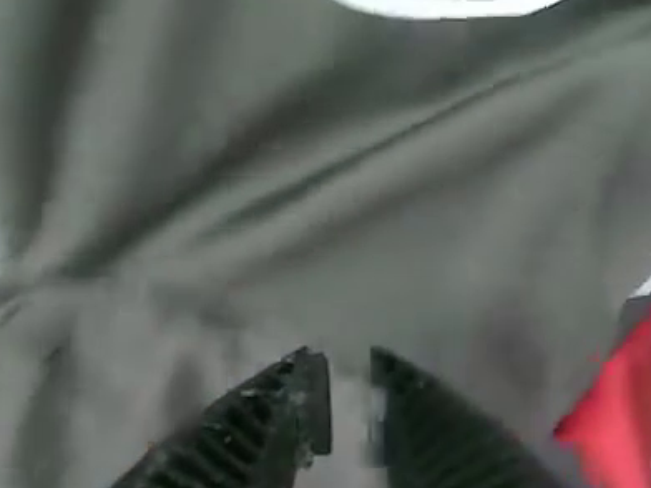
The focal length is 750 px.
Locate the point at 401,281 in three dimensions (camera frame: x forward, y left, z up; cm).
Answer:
(19.8, -2.0, -1.0)

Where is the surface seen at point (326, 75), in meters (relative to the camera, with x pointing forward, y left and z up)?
(0.180, 0.000, 0.040)

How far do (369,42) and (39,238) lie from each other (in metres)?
0.090

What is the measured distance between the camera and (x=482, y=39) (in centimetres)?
18.4

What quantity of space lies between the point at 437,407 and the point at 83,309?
10.5cm

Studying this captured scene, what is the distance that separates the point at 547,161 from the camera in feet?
0.639

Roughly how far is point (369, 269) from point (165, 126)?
0.201ft

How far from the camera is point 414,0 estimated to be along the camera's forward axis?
0.179 meters

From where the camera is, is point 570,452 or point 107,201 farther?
point 570,452

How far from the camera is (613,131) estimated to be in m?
0.195

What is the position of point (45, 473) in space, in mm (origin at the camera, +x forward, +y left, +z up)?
(199, 72, -60)

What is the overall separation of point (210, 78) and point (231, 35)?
1.1 cm

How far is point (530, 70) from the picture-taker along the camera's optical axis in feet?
0.615

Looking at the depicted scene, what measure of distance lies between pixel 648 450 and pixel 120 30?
0.546 feet

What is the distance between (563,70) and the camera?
189 millimetres

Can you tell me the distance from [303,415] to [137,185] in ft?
0.271

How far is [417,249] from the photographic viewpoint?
19.6cm

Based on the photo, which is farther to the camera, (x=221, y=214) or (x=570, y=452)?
(x=570, y=452)

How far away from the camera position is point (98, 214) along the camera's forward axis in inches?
7.19

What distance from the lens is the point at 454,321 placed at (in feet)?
0.669
